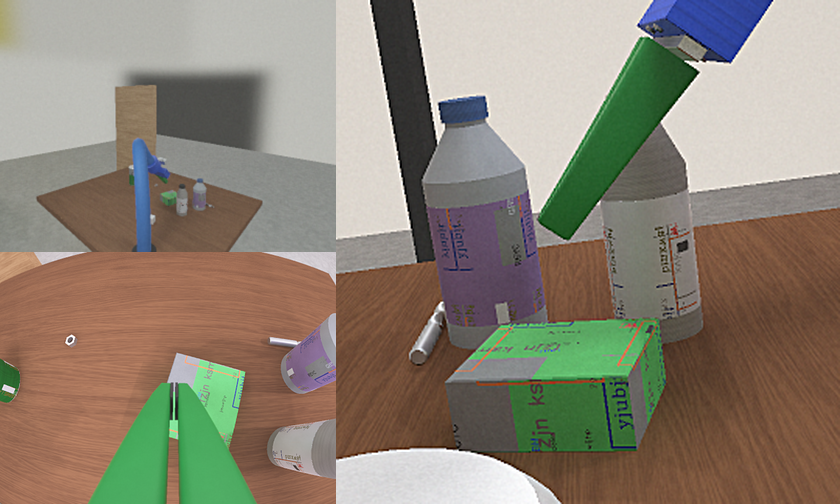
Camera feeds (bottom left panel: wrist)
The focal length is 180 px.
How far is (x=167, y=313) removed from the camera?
25.6 centimetres

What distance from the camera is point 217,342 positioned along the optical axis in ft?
0.779

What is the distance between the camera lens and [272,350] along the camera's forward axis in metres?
0.231

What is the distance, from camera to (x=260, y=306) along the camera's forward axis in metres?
0.255

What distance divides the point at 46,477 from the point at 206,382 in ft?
0.837

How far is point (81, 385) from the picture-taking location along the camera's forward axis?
229 mm

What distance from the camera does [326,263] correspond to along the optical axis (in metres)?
1.373

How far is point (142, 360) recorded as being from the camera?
0.235m

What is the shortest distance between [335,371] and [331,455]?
0.092 meters

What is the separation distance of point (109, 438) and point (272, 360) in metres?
0.242

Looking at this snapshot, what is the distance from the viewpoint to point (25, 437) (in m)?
0.209

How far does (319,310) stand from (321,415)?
214 mm

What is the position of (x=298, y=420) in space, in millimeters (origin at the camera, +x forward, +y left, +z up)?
(198, -179, -59)

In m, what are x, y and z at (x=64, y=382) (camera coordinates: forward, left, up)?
(0.232, 0.150, -0.008)

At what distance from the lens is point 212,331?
0.243 metres

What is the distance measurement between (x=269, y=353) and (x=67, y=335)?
31.2 centimetres

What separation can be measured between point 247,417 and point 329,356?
122mm

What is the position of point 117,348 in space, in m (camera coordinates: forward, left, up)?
(0.243, 0.070, 0.041)
